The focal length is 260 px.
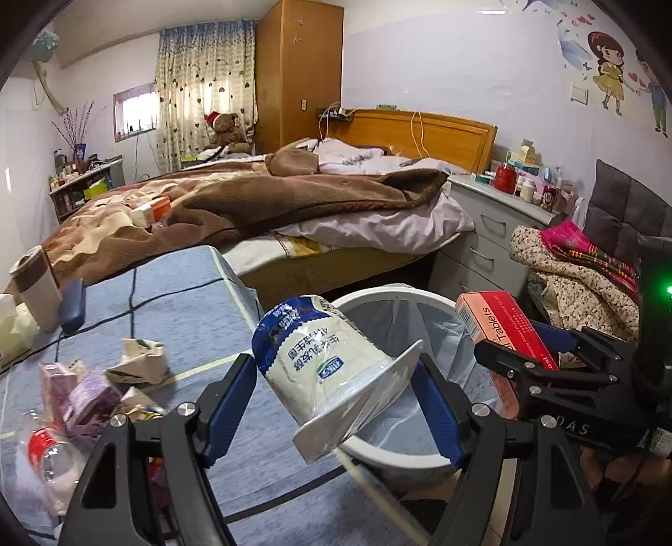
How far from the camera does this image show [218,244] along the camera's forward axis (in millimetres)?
636

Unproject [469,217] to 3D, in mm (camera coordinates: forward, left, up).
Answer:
(763, -463, 244)

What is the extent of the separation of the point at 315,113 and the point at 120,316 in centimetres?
207.8

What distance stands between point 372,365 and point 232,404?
0.174 feet

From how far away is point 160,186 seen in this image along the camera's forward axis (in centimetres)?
105.3

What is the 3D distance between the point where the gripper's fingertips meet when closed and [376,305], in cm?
21.6

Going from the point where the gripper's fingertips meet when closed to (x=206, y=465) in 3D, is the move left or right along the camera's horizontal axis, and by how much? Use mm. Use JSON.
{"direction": "left", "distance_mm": 36}

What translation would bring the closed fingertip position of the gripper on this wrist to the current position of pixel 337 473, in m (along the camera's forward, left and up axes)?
(0.033, -0.004, -0.108)

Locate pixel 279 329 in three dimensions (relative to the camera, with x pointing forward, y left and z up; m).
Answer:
(0.108, 0.023, -0.017)

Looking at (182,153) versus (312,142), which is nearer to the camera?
(312,142)

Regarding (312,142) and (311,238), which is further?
(312,142)

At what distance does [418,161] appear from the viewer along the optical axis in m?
1.116

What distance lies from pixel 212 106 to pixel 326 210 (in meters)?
2.258

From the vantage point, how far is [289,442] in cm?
18.4

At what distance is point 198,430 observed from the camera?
0.062m

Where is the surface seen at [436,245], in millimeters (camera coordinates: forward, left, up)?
(788, -338, 145)

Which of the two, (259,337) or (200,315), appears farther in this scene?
(200,315)

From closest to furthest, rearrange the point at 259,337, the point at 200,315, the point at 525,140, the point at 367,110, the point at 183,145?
the point at 259,337
the point at 200,315
the point at 525,140
the point at 367,110
the point at 183,145

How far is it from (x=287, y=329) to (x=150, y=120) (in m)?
2.822

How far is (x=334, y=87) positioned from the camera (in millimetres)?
1675

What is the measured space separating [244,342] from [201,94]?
2.665 meters

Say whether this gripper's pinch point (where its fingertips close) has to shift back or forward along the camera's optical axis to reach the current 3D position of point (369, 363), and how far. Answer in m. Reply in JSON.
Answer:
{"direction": "back", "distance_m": 0.037}

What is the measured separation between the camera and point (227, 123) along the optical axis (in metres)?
1.956

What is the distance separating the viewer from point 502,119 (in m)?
0.831

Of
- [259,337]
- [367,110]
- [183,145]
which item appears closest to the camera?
[259,337]

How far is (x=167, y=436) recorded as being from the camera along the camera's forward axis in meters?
0.054

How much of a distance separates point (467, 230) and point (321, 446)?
2.847ft
